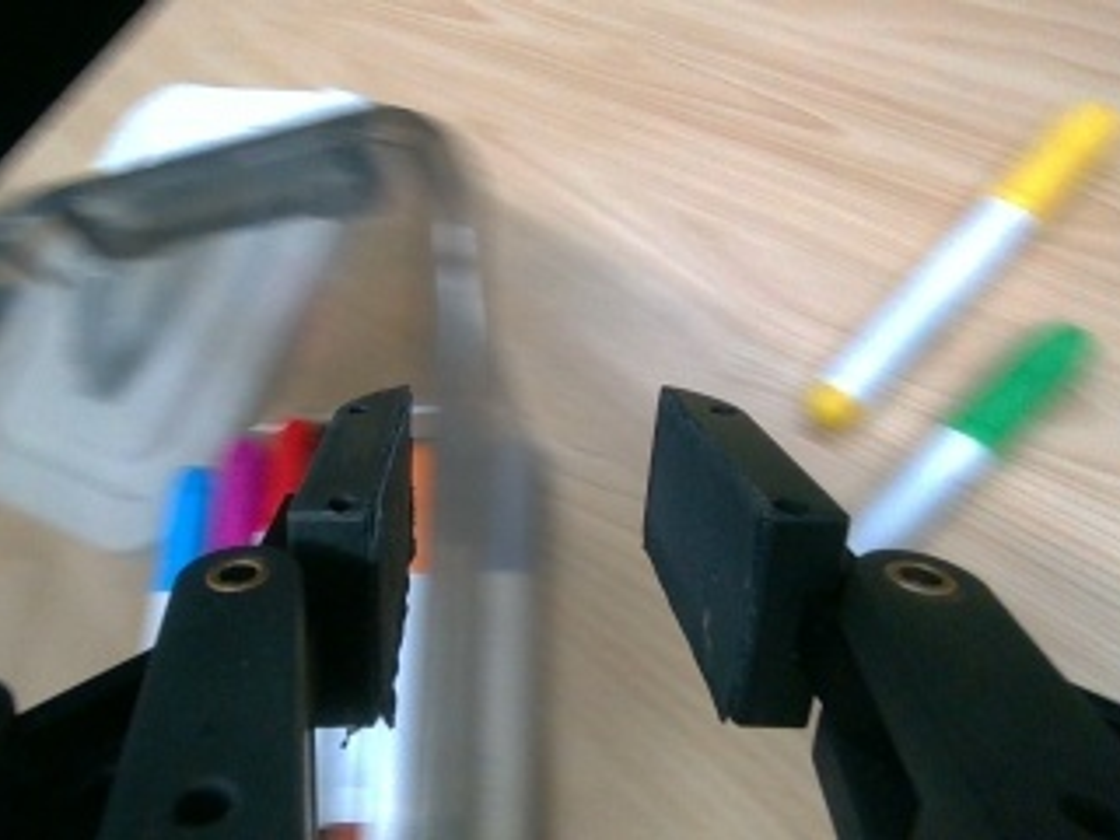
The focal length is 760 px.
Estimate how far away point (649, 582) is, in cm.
24.4
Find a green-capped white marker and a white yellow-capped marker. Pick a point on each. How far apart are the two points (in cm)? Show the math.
Green-capped white marker: at (957, 460), depth ≈ 21.4 cm
White yellow-capped marker: at (974, 250), depth ≈ 23.4 cm
Offset in the image plane ≈ 6.7 cm
Depth offset = 23.4 - 21.4 = 2.0 cm
Straight-line distance = √(offset in the image plane² + depth offset²) = √(6.7² + 2.0²) = 7.0 cm
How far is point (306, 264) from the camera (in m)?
0.346
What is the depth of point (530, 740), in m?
0.238
